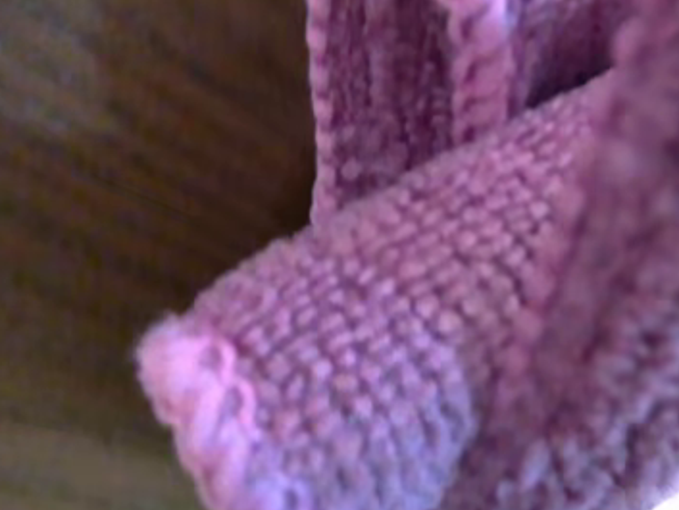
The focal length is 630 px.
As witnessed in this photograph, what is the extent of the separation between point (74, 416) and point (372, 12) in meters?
0.051

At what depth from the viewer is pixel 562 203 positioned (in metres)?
0.050

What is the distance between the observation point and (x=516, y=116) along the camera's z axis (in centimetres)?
5.9

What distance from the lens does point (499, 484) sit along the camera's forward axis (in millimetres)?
51

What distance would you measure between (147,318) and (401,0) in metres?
0.041

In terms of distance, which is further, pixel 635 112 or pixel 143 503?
pixel 143 503

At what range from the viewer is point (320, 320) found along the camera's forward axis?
51 millimetres

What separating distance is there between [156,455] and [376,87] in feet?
0.161

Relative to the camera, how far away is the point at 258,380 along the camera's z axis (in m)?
0.050

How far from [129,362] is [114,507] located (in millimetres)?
20

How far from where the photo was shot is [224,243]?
6.9 centimetres

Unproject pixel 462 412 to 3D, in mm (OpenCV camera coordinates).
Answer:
(10, 13, 49)

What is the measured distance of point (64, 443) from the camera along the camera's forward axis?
0.229 ft

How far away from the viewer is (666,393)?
1.88 inches

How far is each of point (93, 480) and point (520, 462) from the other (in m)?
0.049

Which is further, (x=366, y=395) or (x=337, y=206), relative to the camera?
(x=337, y=206)

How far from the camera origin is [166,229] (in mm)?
66

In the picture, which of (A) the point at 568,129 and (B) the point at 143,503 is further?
(B) the point at 143,503

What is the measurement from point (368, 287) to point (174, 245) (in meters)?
0.024

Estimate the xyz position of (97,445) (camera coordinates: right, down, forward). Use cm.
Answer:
(-2.6, 2.1, 7.2)

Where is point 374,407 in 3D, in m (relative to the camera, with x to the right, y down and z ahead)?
(0.003, 0.012, 0.049)
